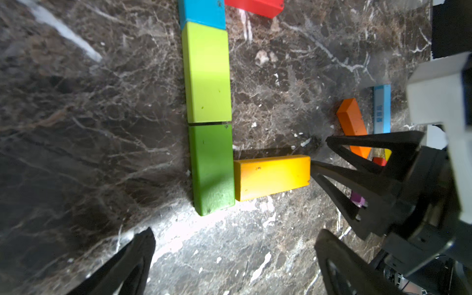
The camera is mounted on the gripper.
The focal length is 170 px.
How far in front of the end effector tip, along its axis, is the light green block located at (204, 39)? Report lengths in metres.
About 0.066 m

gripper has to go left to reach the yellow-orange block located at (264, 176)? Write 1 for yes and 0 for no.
0

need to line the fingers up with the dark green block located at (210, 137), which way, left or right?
Left

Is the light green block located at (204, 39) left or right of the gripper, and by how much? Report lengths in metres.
0.019 m left

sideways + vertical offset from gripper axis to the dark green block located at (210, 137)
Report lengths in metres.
0.015 m left, 0.038 m up

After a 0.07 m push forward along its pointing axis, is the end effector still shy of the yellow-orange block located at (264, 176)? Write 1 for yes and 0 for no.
0

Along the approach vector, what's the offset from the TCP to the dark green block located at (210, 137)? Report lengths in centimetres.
About 4.4 cm

